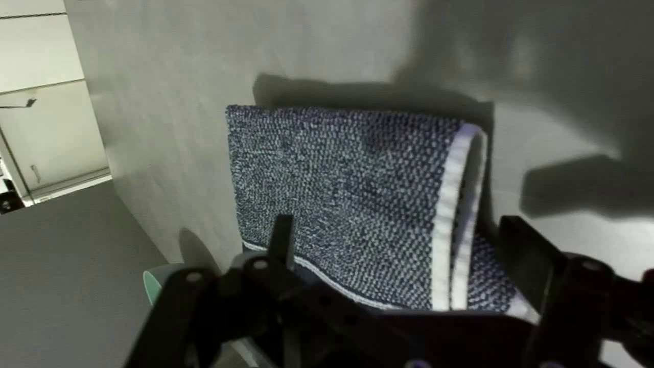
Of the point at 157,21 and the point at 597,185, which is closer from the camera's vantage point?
the point at 597,185

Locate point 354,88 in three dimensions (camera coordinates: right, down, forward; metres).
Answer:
(0.016, -0.060, 0.230)

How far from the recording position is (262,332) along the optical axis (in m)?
0.12

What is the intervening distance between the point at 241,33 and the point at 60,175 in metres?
2.19

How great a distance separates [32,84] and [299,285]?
206.9 cm

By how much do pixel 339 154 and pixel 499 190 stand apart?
0.280ft

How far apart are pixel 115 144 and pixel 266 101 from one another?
56.2 centimetres

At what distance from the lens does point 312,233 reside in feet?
0.84

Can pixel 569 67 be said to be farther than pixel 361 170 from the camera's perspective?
No

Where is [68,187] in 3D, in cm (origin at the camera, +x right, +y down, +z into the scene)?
(-140.6, 1.0, 203.4)

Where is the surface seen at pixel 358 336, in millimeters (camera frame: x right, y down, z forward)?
(6, 32, 79)

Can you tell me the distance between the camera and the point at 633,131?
0.457 ft

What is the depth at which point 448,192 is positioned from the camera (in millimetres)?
166

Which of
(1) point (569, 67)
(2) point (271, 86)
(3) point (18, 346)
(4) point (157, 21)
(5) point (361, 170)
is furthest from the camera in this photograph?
(3) point (18, 346)

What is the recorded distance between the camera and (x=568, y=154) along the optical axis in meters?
0.16

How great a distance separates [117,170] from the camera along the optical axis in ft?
2.62

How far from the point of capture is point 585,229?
16.4 centimetres

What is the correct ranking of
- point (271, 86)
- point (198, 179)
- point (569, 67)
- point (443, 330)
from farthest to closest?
point (198, 179) > point (271, 86) > point (569, 67) > point (443, 330)

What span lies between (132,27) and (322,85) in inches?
13.04

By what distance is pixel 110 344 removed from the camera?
27.10 inches

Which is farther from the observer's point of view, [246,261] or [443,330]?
[246,261]

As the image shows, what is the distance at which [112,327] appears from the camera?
709 mm

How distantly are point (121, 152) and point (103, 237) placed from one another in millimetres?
249
